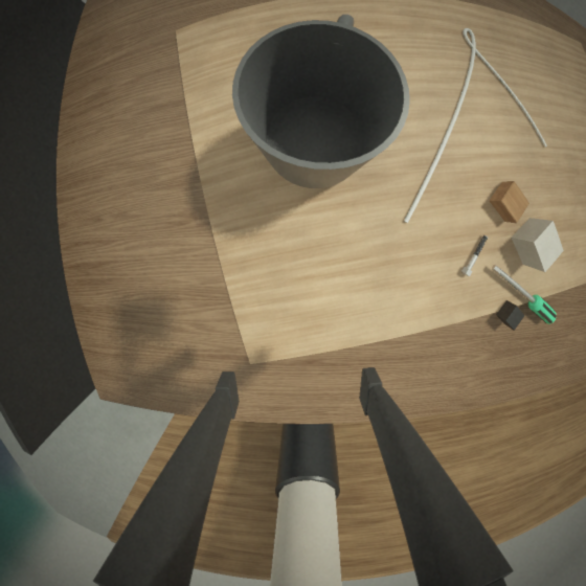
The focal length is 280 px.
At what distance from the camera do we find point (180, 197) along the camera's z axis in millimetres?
233

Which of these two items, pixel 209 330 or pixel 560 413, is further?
pixel 560 413

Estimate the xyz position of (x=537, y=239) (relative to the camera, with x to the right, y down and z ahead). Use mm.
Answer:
(229, -51, 188)

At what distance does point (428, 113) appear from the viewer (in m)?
0.198

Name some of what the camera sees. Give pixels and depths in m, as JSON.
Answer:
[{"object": "bolt", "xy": [474, 256], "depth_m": 0.227}, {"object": "mug", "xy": [320, 99], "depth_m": 0.198}, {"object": "cube", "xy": [510, 315], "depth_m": 0.228}, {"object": "screwdriver", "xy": [534, 300], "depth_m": 0.229}, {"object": "block", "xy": [538, 244], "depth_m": 0.190}]

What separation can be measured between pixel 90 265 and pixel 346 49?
1.027 ft

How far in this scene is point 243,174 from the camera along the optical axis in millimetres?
224

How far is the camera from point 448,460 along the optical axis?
1.341 feet

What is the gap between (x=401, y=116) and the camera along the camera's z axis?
0.109m

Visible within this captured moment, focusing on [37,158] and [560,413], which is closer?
[37,158]

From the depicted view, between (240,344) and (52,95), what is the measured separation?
1.382 feet

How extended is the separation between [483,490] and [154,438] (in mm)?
1857

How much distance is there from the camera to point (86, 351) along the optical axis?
0.290 meters

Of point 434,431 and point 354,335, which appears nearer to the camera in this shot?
point 354,335

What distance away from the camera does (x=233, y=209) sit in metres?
0.233

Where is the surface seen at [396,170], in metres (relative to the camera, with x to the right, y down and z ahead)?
(0.090, -0.107, 0.216)

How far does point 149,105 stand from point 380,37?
0.765 feet

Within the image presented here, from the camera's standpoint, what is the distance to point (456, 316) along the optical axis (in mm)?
252
